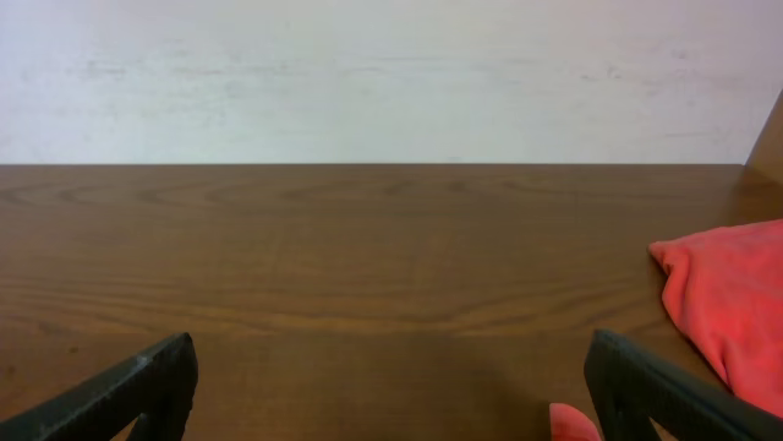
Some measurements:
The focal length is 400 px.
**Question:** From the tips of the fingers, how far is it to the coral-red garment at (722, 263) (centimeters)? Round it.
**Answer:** 43 cm.

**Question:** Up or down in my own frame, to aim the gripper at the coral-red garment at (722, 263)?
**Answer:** Down.

